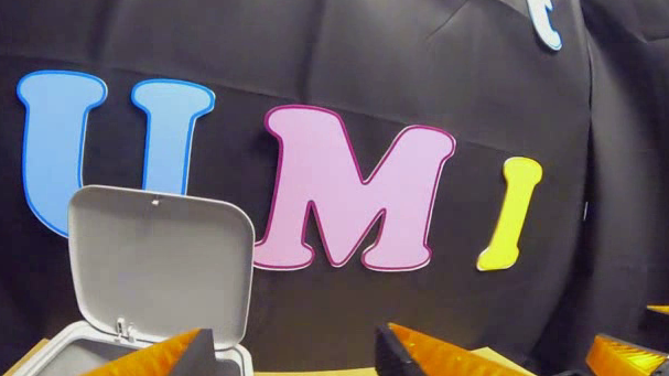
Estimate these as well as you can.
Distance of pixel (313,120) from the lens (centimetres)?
56.0 centimetres

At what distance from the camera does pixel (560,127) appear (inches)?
30.1 inches

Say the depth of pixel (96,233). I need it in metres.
0.289 metres

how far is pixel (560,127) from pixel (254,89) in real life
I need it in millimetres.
755 millimetres

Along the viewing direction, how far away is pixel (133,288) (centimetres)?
31.3 centimetres

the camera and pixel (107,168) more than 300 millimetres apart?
yes

